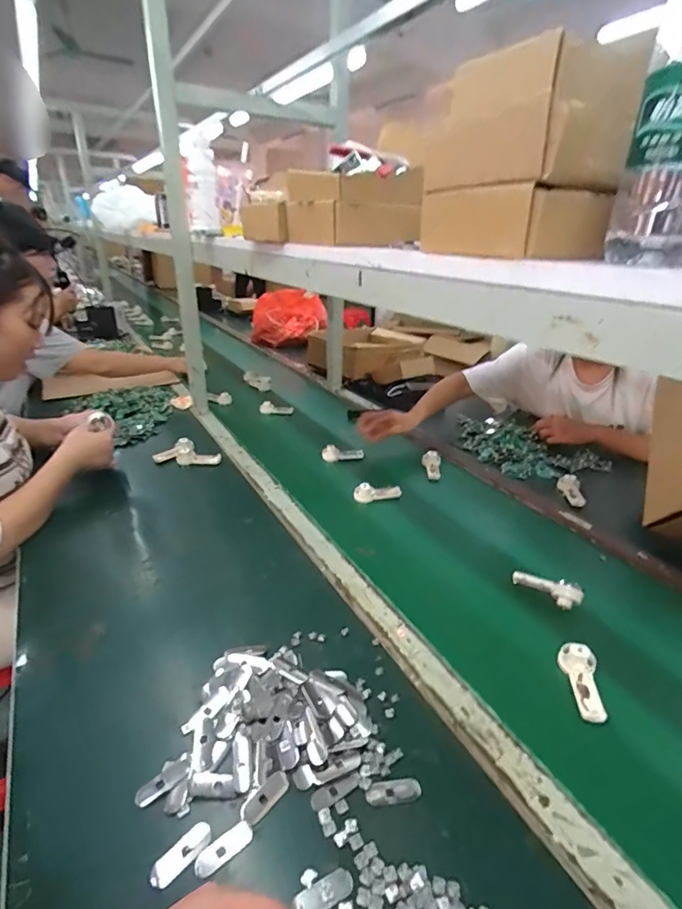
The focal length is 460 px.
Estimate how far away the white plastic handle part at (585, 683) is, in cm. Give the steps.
Endpoints: (568, 642), (604, 723)
Real size ~ 10.4 cm
Apparent size = sqrt((604 - 568)**2 + (723 - 642)**2) = 89 px
Depth = focal length * real size / apparent size = 460 * 10.4 / 89 = 53.8 cm
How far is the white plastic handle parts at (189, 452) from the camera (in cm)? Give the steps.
Endpoints: (152, 455), (221, 455)
Real size ~ 15.7 cm
Apparent size = 221 - 152 = 69 px
Depth = focal length * real size / apparent size = 460 * 15.7 / 69 = 104.7 cm
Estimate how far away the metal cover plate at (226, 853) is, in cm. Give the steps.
Endpoints: (194, 873), (251, 827)
Real size ~ 6.3 cm
Apparent size = sqrt((251 - 194)**2 + (873 - 827)**2) = 73 px
Depth = focal length * real size / apparent size = 460 * 6.3 / 73 = 39.7 cm
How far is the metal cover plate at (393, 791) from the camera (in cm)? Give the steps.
Endpoints: (365, 796), (422, 789)
Real size ~ 5.5 cm
Apparent size = sqrt((422 - 365)**2 + (796 - 789)**2) = 57 px
Depth = focal length * real size / apparent size = 460 * 5.5 / 57 = 44.4 cm
